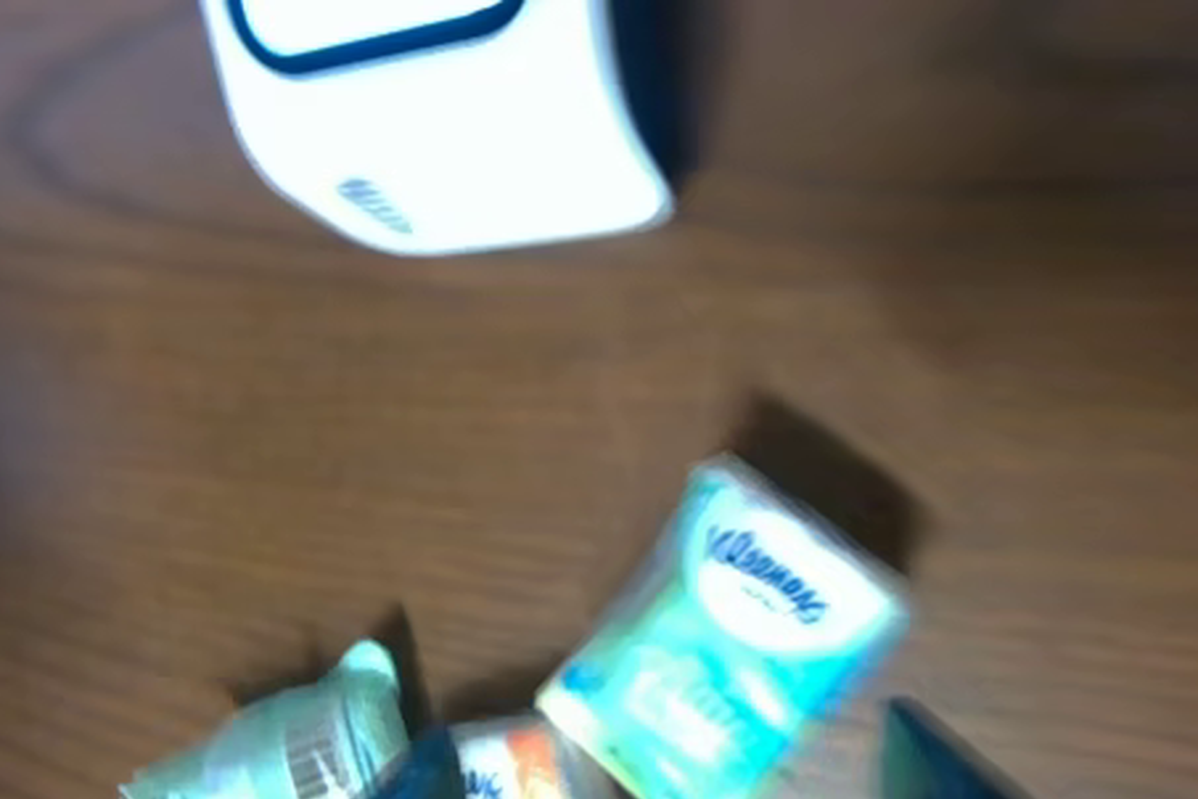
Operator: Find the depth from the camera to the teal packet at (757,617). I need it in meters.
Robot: The camera is 0.181 meters from the teal packet at (757,617).
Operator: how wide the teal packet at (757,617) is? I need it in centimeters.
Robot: Probably around 4.8 centimeters.
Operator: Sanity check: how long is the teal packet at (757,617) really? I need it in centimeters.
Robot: About 7.3 centimeters, I think.
